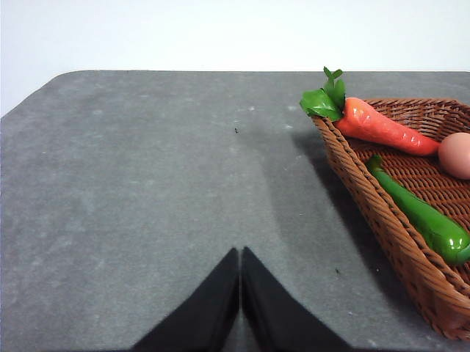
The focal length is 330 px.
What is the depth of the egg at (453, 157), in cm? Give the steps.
Actual size ≈ 4.8 cm
Endpoints: (453, 133), (453, 176)
Size in pixels = 176 − 133 = 43 px
Depth = focal length × actual size / size in pixels = 330 × 4.8 / 43 = 36.8 cm
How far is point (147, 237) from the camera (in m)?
0.30
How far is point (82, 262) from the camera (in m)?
0.28
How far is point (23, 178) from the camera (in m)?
0.38
